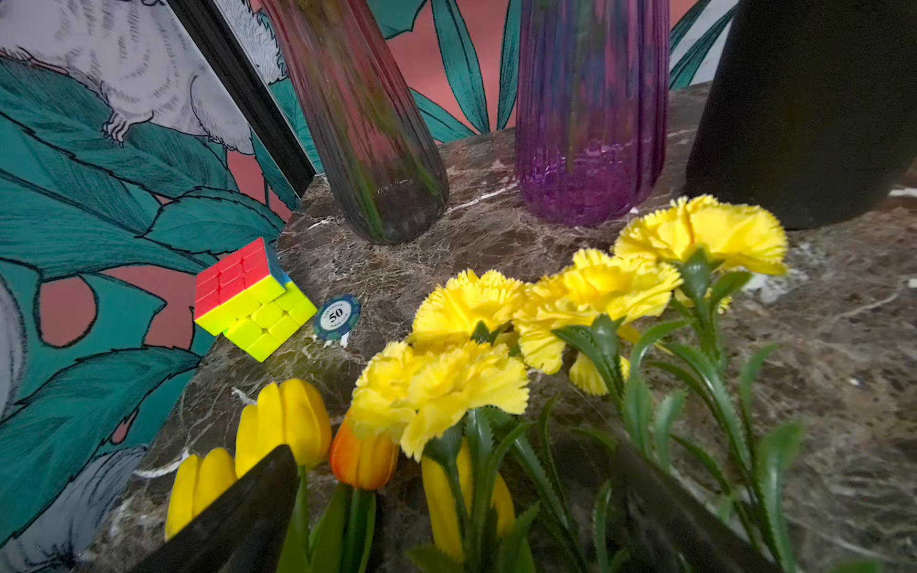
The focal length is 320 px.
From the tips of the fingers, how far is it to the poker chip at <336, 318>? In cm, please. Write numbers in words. eighteen centimetres
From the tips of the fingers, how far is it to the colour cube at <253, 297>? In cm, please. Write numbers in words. nineteen centimetres
